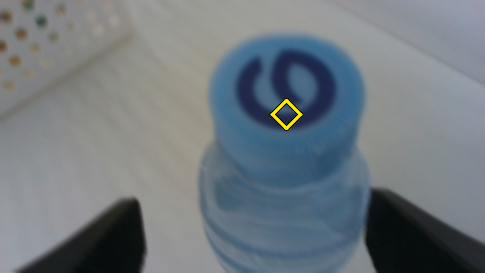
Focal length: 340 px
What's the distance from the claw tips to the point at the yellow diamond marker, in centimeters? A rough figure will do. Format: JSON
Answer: {"result_cm": 13}
